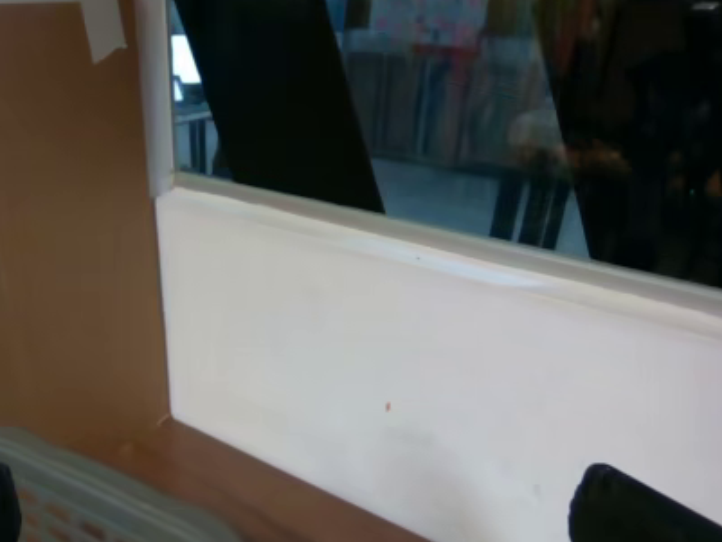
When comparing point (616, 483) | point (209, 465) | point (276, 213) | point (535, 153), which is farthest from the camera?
point (209, 465)

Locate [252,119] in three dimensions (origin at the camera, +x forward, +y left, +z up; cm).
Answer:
(66.7, 12.5, 17.3)

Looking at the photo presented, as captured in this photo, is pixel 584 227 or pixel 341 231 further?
pixel 341 231

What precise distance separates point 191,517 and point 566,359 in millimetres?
375

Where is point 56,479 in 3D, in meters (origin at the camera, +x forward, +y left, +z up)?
(0.394, 0.220, -0.151)

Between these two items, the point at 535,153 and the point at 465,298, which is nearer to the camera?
the point at 535,153

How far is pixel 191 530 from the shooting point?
0.36 meters

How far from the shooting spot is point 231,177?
708 mm

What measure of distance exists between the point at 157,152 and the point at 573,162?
1.549 ft

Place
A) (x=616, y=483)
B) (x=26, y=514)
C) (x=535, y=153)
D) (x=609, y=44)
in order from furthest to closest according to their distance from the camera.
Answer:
(x=535, y=153)
(x=609, y=44)
(x=26, y=514)
(x=616, y=483)

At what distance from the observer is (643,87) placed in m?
0.50

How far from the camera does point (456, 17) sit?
538mm

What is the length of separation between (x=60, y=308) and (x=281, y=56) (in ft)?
1.23

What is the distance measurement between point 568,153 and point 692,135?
0.09 meters

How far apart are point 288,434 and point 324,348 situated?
0.516 feet

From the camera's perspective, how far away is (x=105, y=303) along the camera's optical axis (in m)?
0.69

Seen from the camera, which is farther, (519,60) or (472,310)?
(472,310)

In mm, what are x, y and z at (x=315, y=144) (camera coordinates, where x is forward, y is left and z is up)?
(642, 51, 137)

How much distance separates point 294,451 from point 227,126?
429 millimetres

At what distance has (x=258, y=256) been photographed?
0.69 meters

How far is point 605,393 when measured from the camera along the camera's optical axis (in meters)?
0.57

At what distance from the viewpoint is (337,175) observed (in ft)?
2.11

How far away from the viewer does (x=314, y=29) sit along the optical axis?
0.60 m
